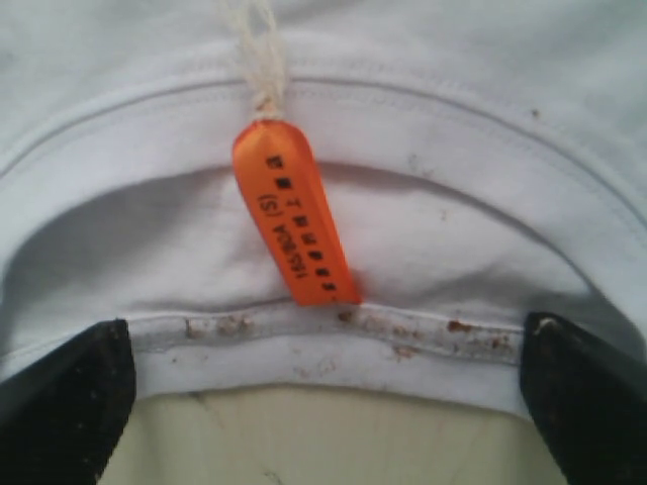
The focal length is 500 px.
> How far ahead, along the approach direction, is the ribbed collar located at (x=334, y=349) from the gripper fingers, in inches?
Roughly 0.3 in.
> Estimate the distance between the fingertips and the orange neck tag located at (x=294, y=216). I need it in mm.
Roughly 38 mm.
